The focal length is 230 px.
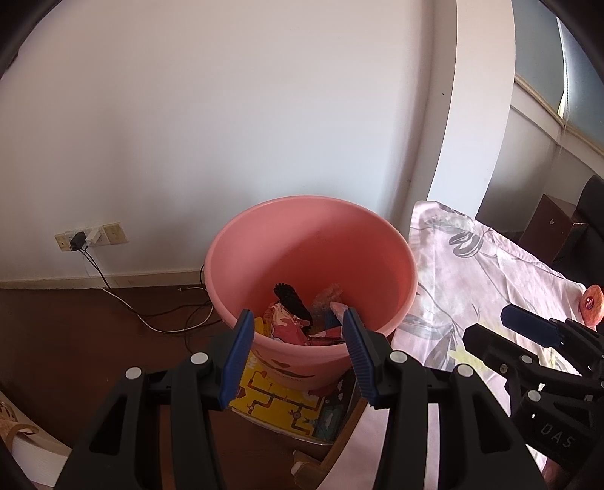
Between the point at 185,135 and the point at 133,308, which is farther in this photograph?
the point at 133,308

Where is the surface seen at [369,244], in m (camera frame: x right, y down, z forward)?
(0.092, -0.014, 0.297)

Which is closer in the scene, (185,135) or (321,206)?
(321,206)

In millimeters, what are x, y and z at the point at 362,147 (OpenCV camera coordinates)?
(176, -302, 586)

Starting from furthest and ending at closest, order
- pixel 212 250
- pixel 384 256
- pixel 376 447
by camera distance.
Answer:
pixel 384 256, pixel 212 250, pixel 376 447

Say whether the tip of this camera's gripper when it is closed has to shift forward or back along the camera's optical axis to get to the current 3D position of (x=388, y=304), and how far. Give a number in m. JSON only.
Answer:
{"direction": "forward", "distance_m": 0.127}

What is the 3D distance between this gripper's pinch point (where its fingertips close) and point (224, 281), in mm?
138

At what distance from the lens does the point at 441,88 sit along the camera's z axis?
16.02 inches

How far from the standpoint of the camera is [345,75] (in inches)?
17.34

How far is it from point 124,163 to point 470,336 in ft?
2.593

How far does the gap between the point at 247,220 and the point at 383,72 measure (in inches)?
20.94

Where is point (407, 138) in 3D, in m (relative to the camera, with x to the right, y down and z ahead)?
(0.316, -0.344, 0.569)

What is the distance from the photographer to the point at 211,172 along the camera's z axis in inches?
22.83

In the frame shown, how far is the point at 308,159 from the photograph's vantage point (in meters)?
0.596

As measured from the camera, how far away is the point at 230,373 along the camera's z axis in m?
0.074

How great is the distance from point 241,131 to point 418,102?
1.639ft

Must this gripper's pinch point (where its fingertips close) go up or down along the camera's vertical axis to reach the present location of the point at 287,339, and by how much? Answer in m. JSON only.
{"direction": "down", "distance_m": 0.071}

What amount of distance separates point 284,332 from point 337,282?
0.441 feet

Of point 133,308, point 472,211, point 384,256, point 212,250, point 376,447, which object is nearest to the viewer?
point 376,447

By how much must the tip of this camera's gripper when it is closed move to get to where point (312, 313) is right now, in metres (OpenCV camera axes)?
(0.021, 0.066, 0.263)

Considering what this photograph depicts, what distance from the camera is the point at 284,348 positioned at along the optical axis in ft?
0.526

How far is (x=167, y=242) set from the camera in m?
0.711

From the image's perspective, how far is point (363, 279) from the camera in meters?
0.332

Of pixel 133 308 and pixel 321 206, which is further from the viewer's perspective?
pixel 133 308

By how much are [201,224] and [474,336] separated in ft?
2.409

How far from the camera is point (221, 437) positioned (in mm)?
491

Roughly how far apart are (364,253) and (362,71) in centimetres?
47.9
